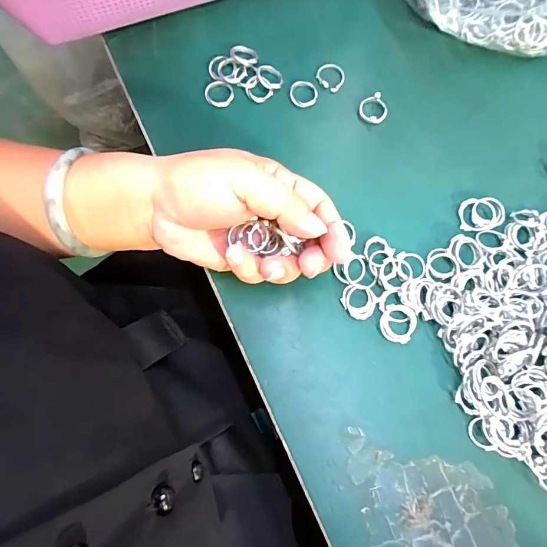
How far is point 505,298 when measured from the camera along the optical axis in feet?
0.844

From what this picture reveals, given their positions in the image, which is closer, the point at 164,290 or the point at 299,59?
the point at 299,59

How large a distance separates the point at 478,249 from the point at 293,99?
17.2cm

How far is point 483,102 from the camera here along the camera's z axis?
30.8cm

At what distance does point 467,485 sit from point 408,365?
7.8 centimetres

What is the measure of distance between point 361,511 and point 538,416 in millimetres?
119

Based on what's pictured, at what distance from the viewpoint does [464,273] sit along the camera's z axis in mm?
261

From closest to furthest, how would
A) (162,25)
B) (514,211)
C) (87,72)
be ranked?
1. (514,211)
2. (162,25)
3. (87,72)

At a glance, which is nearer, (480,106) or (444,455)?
(444,455)

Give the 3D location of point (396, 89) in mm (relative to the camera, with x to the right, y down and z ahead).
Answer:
(95, -142, 304)

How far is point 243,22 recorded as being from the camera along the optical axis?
0.316 meters

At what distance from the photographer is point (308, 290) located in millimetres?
264

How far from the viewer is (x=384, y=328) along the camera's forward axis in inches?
10.13

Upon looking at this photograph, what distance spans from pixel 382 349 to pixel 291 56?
0.752 feet

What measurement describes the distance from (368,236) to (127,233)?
0.157 meters

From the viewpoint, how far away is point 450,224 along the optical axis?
0.278 m

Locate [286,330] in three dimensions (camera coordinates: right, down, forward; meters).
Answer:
(0.008, 0.037, 0.259)

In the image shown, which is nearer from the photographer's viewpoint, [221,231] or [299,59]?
[221,231]

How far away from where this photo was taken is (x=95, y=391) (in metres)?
0.168

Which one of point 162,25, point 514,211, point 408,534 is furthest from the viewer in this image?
point 162,25

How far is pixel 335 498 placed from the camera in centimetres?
23.5

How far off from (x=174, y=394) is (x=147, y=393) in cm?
6.2

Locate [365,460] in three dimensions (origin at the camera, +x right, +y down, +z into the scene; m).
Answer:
(0.056, 0.114, 0.241)
